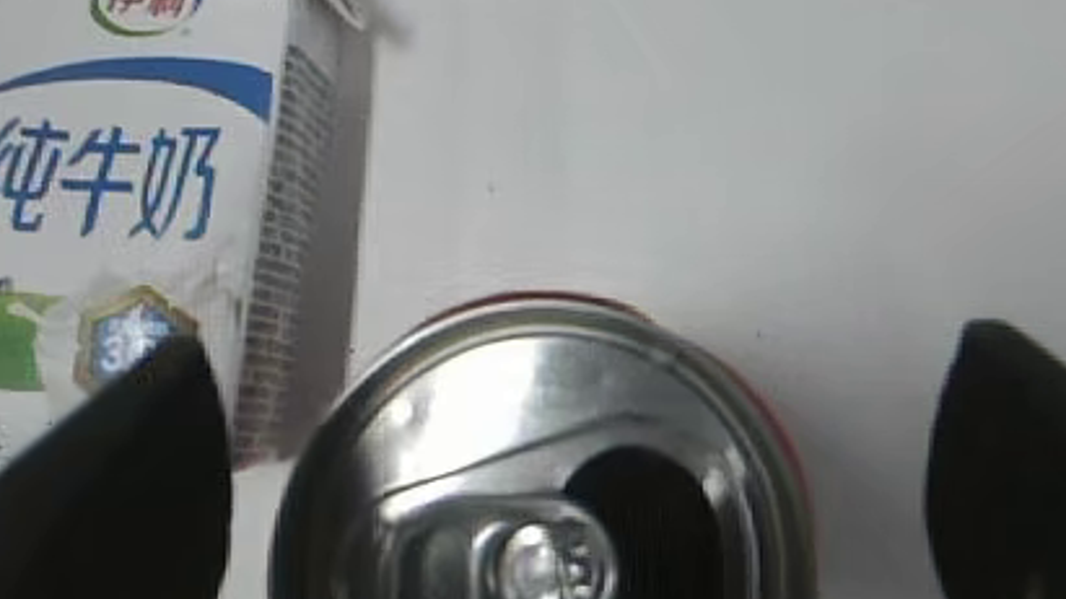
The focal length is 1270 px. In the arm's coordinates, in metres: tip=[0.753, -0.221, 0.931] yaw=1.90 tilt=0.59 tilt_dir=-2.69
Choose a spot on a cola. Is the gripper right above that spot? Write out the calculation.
Cola: pixel (543, 582)
Where the gripper would land: (587, 435)
Offset right in the picture ≈ -0.004 m
Offset up in the picture ≈ -0.014 m
Picture right, in the arm's axes = (cos(yaw), sin(yaw)) = (cos(1.90), sin(1.90)) = (-0.323, 0.946)
Picture up, in the arm's axes = (-sin(yaw), cos(yaw)) = (-0.946, -0.323)
Move = offset right × picture right + offset up × picture up = -0.004 × (-0.323, 0.946) + (-0.014) × (-0.946, -0.323) = (0.015, 0.001) m
Goal = tip + move = (0.753, -0.221) + (0.015, 0.001) = (0.768, -0.220) m
Distance to move = √(0.015² + 0.001²) = 0.015 m
Lined up (within 0.02 m)? 0.015 < 0.02, so yes
